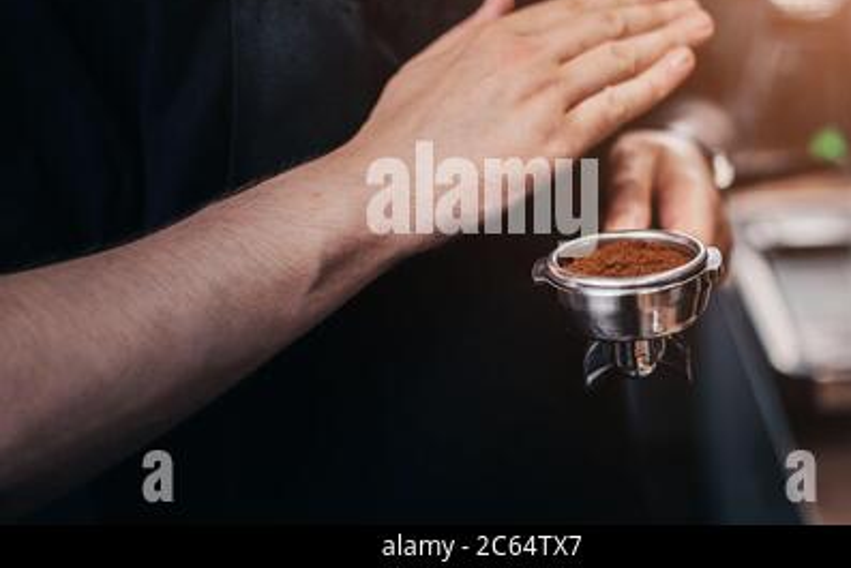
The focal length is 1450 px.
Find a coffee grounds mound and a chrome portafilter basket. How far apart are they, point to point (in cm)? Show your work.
Coffee grounds mound: pixel (629, 260), depth ≈ 66.4 cm
Chrome portafilter basket: pixel (633, 303), depth ≈ 63.4 cm
Gap in the image plane ≈ 1.8 cm
Depth gap = 66.4 − 63.4 = 3.0 cm
Distance = √(gap in the image plane² + depth gap²) = √(1.8² + 3.0²) = 3.5 cm
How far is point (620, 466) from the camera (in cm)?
89.8
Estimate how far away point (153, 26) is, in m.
0.70
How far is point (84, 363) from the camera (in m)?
0.58
